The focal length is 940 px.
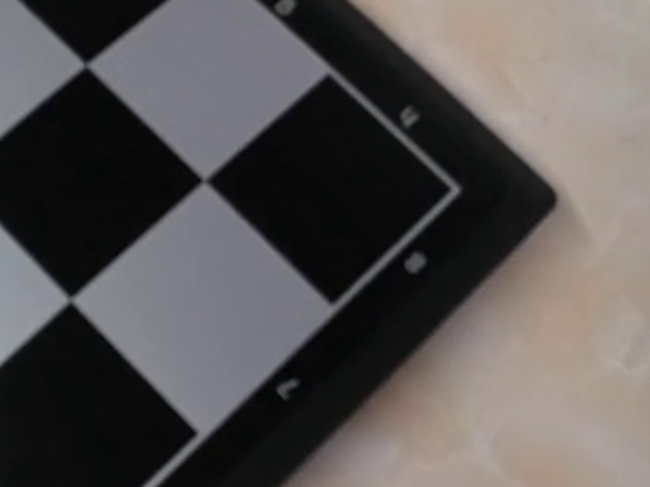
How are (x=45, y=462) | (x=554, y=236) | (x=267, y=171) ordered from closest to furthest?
(x=45, y=462) → (x=267, y=171) → (x=554, y=236)

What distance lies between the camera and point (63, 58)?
0.169 metres

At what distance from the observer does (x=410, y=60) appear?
179mm

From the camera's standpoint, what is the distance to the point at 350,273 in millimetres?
163

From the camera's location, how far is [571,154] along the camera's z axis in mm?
195

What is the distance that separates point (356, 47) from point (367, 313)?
0.052 meters

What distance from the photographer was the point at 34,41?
6.68 inches

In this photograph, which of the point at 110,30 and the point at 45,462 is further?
the point at 110,30

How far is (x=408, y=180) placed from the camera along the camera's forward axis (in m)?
0.170

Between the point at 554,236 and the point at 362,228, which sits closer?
the point at 362,228

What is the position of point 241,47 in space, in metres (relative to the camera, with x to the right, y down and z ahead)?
(-0.015, -0.037, 0.175)

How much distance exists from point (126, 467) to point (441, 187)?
0.074 m

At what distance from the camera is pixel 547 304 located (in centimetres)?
18.4

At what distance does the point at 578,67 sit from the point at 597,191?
29 mm

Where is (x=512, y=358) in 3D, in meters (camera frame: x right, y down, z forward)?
(0.036, 0.022, 0.179)

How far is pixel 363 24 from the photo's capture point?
180 millimetres

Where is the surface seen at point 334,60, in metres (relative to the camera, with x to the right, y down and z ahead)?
(0.002, -0.034, 0.176)

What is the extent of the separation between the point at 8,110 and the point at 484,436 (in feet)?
0.348

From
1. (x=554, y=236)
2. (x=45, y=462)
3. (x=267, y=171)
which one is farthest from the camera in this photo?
(x=554, y=236)

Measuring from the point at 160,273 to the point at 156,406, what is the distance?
2.3 centimetres

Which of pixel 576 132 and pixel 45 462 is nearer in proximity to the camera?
pixel 45 462

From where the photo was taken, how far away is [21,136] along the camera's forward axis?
163 millimetres
